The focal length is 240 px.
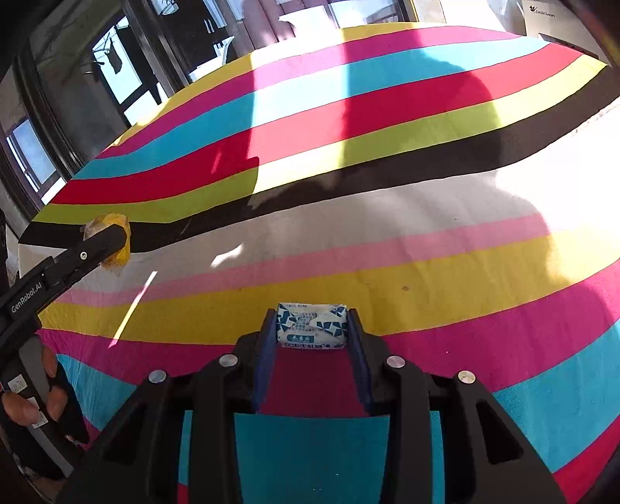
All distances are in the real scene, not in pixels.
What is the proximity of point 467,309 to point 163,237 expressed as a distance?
0.333m

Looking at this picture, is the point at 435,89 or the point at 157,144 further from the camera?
the point at 157,144

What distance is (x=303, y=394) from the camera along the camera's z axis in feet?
0.362

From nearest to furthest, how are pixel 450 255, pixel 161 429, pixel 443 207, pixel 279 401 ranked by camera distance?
pixel 161 429 → pixel 279 401 → pixel 450 255 → pixel 443 207

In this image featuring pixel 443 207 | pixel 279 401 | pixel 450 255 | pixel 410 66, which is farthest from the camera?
pixel 410 66

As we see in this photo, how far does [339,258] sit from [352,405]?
9.5 centimetres

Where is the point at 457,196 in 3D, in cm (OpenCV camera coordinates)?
(11.8, -5.0, 16.4)

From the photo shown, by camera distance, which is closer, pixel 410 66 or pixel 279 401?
pixel 279 401

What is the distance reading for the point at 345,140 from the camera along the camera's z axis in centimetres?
25.0

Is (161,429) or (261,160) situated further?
(261,160)

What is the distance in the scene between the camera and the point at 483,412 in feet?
0.163

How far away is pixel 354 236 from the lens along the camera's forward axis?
0.172 m

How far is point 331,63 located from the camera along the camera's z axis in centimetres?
24.7

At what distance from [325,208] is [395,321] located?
0.118 m

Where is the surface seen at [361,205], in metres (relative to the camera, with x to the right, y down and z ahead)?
(0.041, -0.043, 0.192)

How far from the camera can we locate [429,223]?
0.514 ft

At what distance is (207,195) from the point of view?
0.286 m

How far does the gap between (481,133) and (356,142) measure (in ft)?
0.466

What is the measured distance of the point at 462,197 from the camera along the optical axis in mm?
161

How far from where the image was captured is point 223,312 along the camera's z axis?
16.4 cm

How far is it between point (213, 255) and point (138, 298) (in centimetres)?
11.3

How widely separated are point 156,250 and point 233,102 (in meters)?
0.233

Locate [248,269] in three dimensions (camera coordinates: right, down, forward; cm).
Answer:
(-5.0, 0.9, 18.5)
